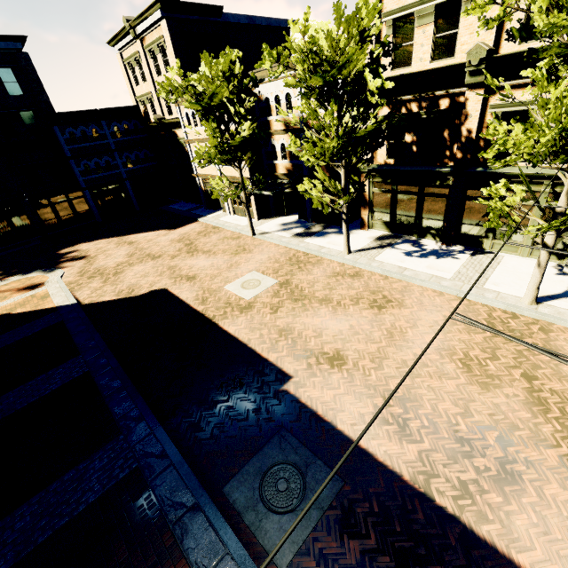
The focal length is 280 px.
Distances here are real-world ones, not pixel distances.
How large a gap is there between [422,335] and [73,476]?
11.1m

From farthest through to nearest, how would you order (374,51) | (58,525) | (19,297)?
(19,297) → (374,51) → (58,525)

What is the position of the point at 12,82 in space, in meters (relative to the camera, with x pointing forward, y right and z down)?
(23.41, -22.35, -16.64)

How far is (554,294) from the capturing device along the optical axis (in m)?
10.8

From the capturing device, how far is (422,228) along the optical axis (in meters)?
16.0

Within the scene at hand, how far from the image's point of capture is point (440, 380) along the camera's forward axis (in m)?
8.44

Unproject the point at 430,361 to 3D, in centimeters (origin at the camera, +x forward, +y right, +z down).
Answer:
(906, 469, 248)

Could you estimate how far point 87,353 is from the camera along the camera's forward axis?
11.4 m

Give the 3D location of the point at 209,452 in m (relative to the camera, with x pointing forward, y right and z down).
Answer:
(7.49, -1.98, 4.43)

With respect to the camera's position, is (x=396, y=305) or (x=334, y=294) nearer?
(x=396, y=305)

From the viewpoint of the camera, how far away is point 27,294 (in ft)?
55.0

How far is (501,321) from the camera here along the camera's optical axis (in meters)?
10.2

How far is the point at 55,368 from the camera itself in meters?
10.9

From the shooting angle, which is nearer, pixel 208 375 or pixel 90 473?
pixel 90 473

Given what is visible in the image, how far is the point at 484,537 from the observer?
5.41m

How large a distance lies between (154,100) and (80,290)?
20.3 m

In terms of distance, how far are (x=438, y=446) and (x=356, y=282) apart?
779 cm

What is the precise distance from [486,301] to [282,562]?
1073 centimetres

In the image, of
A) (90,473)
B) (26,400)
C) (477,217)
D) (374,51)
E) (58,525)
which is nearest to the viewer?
(58,525)

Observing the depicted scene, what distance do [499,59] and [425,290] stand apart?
29.8ft

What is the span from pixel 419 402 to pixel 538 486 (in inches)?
106

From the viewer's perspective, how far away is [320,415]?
7.96 meters

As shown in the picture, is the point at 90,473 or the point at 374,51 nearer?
the point at 90,473
